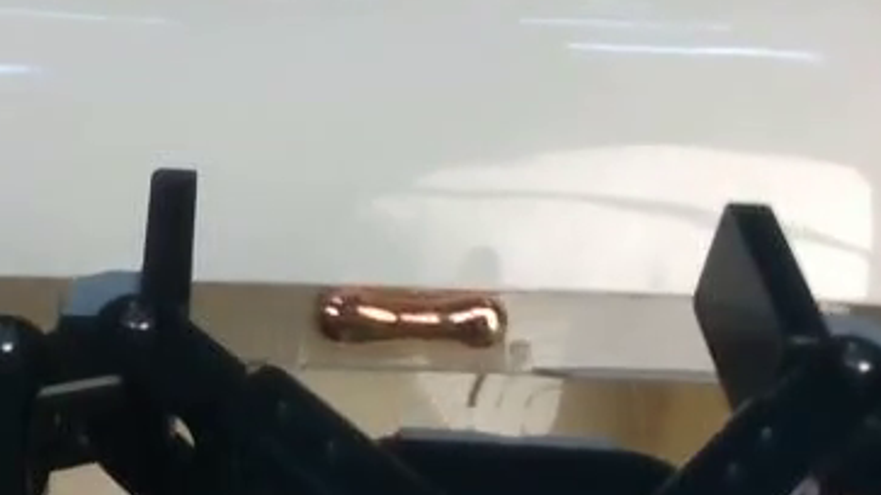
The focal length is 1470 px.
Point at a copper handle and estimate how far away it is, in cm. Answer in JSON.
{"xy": [413, 316], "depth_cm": 33.6}
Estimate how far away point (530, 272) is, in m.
0.34
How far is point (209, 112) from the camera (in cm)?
34.4
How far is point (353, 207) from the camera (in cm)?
34.1
